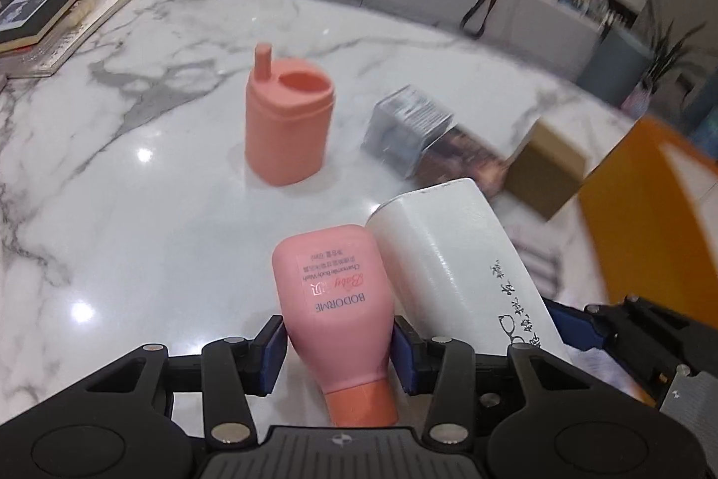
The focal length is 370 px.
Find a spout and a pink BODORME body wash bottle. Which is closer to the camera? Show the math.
Spout: at (263, 63), depth ≈ 19.9 cm
Pink BODORME body wash bottle: at (335, 298), depth ≈ 12.4 cm
Comparison: 12.4 < 19.9
Closer to the camera: pink BODORME body wash bottle
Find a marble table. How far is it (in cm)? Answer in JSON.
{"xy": [91, 203], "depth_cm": 21.2}
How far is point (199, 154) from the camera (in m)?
0.25
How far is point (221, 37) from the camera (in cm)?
32.5
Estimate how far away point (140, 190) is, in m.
0.23
